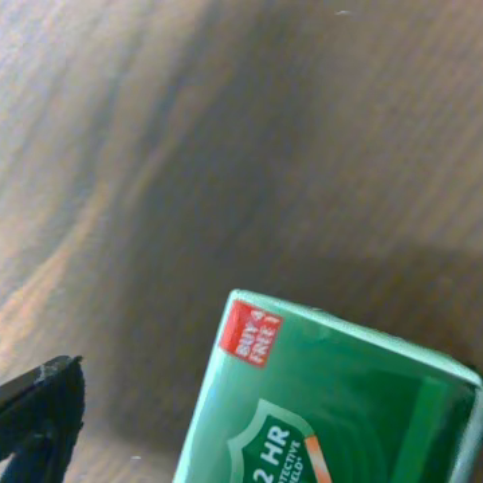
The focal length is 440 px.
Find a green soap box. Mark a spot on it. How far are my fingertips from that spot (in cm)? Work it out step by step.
Where the fingertips would meet: at (275, 399), depth ≈ 9.5 cm
Green soap box: at (338, 404), depth ≈ 7.9 cm
Forward = object depth − fingertip depth = 7.9 − 9.5 = -1.6 cm
Right of the fingertips ≈ 1.2 cm
Down from the fingertips ≈ -0.5 cm
Total distance = √(forward² + right² + down²) = √((-1.6)² + 1.2² + (-0.5)²) = 2.1 cm
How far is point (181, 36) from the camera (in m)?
0.146
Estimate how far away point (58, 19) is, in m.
0.167
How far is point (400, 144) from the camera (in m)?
0.115
